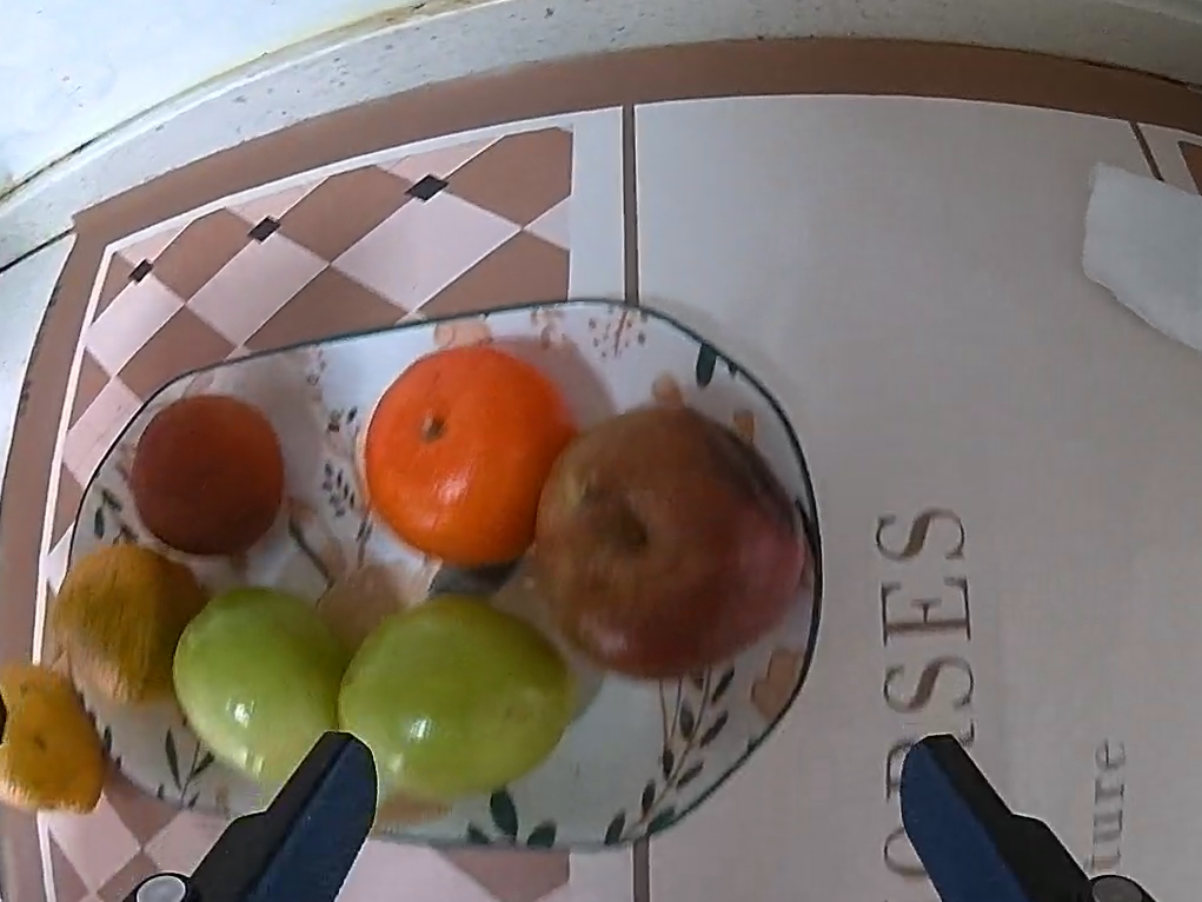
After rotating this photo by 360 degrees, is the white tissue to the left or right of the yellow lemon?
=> right
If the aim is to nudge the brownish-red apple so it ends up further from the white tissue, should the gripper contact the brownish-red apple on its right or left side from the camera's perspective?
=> right
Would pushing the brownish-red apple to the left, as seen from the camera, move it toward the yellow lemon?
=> yes
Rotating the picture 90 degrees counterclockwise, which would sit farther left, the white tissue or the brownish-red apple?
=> the white tissue
